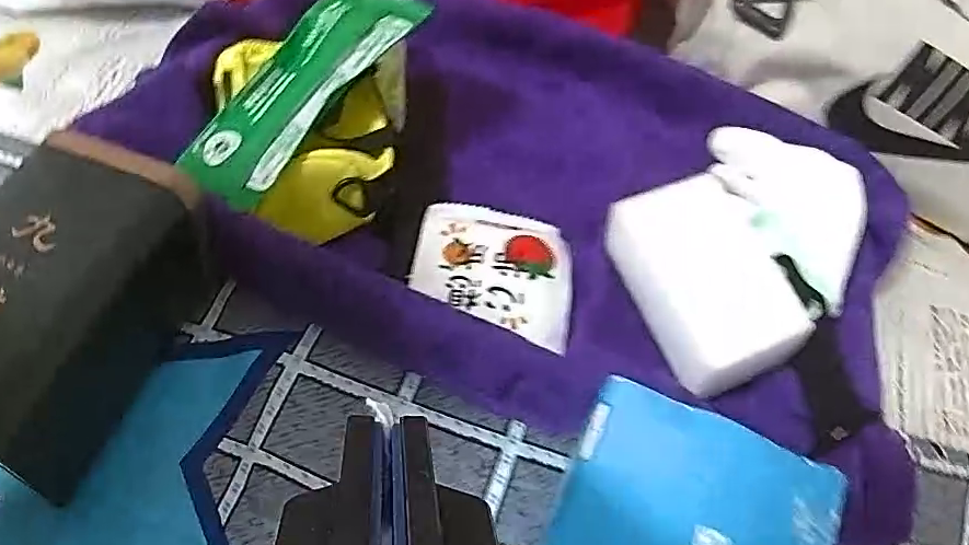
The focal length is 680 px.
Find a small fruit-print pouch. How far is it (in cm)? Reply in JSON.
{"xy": [493, 276], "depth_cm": 27.0}
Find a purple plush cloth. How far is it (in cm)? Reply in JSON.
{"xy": [569, 134], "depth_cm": 33.5}
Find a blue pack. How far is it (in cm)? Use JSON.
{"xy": [701, 538], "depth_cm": 15.6}
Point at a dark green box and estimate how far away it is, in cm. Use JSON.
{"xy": [44, 309], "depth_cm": 19.9}
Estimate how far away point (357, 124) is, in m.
0.287
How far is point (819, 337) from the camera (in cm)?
22.0
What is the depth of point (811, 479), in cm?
16.6
